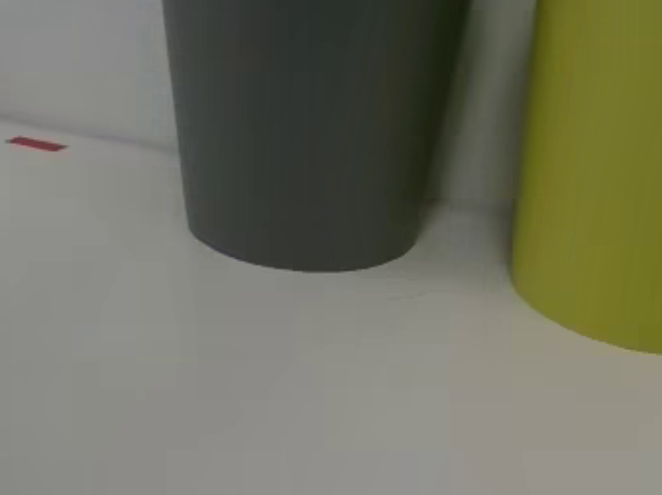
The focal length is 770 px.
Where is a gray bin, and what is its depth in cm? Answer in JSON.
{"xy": [315, 34], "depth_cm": 39.6}
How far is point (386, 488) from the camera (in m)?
0.305
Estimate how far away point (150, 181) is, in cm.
57.3
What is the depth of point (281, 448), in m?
0.318
